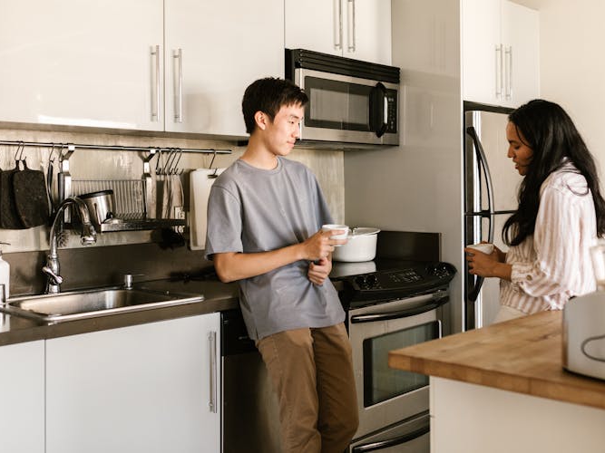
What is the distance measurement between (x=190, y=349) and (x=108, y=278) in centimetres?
60

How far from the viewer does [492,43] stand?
344 centimetres

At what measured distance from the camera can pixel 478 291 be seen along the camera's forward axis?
3205 mm

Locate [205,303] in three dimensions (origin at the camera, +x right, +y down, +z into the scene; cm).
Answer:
(-31, 25, 226)

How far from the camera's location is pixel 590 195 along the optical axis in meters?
1.92

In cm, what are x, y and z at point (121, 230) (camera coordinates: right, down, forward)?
(-63, 1, 247)

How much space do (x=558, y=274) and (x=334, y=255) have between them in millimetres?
1559

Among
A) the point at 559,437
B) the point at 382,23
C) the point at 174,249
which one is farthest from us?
the point at 382,23

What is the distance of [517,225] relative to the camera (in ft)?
6.80

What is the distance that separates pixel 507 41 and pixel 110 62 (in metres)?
2.13

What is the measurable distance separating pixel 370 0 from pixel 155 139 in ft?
4.24

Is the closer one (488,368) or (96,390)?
(488,368)

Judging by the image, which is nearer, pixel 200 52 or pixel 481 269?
pixel 481 269

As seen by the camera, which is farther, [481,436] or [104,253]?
[104,253]

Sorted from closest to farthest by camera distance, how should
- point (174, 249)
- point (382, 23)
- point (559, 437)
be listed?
point (559, 437) → point (174, 249) → point (382, 23)

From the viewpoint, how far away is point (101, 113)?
234cm

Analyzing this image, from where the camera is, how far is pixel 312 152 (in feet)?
11.6

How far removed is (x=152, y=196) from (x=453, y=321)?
1487 mm

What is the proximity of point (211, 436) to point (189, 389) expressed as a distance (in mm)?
195

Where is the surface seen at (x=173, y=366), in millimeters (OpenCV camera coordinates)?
(-403, 439, 2194)

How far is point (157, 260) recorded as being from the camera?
2.81 meters

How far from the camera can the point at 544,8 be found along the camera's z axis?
151 inches

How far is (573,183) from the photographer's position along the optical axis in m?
1.90
